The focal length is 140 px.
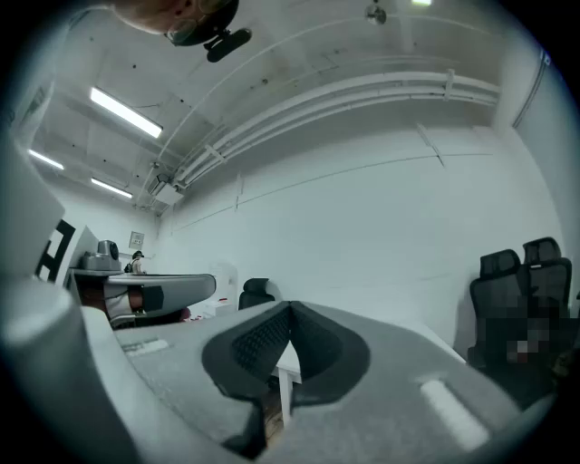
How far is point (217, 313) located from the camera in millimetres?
1214

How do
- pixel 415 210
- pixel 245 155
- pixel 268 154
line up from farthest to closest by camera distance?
pixel 245 155 > pixel 268 154 > pixel 415 210

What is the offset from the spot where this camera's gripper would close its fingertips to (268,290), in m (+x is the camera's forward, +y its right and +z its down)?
(1.262, -0.223, 0.571)

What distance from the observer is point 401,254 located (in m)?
0.935

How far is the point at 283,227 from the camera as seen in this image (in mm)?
1523

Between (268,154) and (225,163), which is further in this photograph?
(225,163)

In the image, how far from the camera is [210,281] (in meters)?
0.135

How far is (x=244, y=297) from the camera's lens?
1.372 metres

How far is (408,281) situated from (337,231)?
74.2 cm

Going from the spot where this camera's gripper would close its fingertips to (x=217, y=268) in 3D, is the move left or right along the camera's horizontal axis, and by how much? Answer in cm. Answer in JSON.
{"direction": "left", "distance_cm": 88.1}

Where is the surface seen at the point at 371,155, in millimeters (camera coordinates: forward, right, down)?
(1300, 908, -857)

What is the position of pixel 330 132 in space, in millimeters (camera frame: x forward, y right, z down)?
(1673, 569, -1412)

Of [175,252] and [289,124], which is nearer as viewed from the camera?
[289,124]

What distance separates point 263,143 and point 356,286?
8.868 ft

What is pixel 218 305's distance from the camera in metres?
1.287

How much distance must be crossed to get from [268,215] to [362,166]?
123.2 cm

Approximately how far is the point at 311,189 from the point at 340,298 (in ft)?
3.788

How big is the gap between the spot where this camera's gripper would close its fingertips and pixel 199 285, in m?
0.088

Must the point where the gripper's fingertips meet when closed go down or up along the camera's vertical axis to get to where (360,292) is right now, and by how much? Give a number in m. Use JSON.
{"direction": "down", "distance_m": 0.448}

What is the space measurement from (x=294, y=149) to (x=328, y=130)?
0.586m

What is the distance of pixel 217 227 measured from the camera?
2.101 metres

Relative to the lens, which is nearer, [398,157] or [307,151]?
[398,157]

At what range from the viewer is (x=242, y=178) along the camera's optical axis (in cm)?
222.0

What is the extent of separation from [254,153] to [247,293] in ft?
7.691

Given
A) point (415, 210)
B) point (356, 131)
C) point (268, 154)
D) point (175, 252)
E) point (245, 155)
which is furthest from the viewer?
point (175, 252)

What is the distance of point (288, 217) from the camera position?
5.033 ft

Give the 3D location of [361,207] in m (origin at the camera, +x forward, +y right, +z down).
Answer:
(1.205, 0.669, -0.221)
